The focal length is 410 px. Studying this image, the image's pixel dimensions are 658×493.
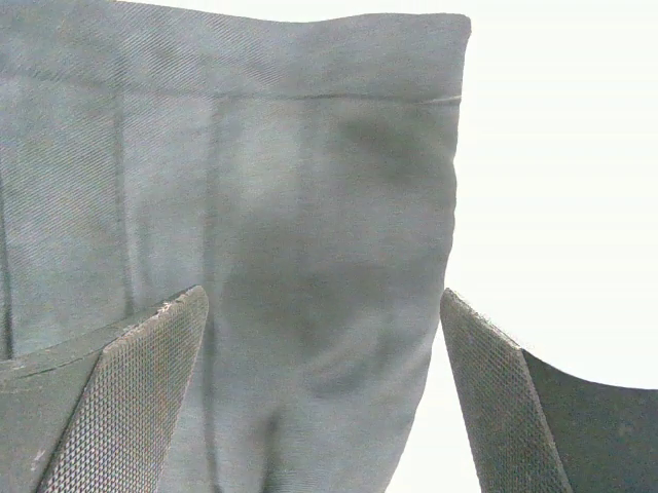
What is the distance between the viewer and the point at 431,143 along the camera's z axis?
0.650ft

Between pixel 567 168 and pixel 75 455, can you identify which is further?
pixel 567 168

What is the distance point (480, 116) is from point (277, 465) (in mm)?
213

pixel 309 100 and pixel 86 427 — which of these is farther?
pixel 309 100

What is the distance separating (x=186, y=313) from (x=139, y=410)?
0.035 metres

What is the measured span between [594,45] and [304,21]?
0.143 meters

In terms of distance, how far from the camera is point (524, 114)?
205mm

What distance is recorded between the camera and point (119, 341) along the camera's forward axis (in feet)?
0.302

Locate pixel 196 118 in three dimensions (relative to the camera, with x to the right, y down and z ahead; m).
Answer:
(-0.063, -0.056, 0.180)

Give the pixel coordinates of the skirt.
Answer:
(309,205)

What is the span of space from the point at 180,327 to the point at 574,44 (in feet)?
0.715

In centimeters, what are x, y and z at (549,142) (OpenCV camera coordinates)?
(11.1, -5.3, 21.0)

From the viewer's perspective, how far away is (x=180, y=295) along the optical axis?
0.131 meters

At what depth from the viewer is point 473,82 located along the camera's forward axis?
0.195 metres

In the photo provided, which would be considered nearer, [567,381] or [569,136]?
[567,381]

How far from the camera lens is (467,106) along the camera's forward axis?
0.199m

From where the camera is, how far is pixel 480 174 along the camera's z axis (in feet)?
0.690

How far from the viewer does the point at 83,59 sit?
164mm
